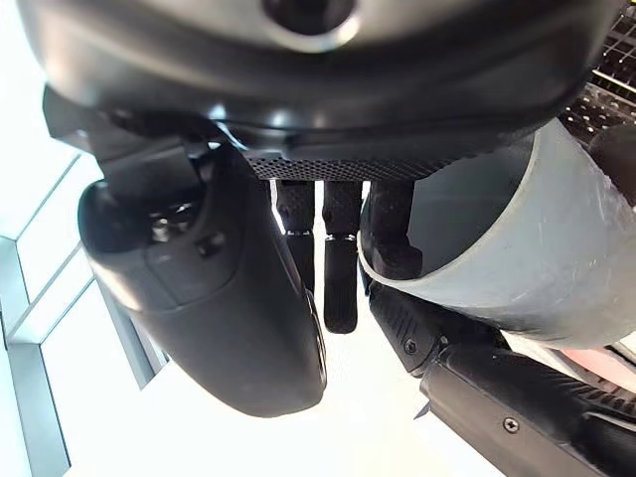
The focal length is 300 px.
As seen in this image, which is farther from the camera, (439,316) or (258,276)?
(439,316)

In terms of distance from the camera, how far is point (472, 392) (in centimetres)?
12.4

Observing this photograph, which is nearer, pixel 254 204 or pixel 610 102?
pixel 254 204

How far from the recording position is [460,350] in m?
0.12

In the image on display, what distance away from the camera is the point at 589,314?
4.46 inches

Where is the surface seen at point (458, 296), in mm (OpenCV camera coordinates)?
(51, 17, 108)

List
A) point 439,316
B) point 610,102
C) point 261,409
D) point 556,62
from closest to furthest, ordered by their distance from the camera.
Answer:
point 556,62, point 261,409, point 439,316, point 610,102

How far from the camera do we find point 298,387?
8.1 centimetres

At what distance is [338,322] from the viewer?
14.2 centimetres

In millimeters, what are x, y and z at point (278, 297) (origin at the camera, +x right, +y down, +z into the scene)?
(-8, 10, 65)

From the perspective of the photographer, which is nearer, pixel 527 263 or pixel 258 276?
pixel 258 276

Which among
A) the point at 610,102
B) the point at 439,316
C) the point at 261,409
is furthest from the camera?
the point at 610,102

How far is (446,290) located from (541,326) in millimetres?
48

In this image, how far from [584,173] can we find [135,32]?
119 mm

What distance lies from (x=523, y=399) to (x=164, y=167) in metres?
0.11

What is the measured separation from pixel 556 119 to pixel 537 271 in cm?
4.7

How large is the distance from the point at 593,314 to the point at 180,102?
15.0 centimetres

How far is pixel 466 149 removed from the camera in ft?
0.19

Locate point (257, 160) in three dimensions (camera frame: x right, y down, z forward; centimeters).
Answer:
(-1.4, -2.1, 7.0)

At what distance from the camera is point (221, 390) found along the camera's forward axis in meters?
0.07

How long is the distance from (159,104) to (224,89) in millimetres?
10

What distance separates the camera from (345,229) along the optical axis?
0.451ft

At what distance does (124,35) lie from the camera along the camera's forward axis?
3.6 cm
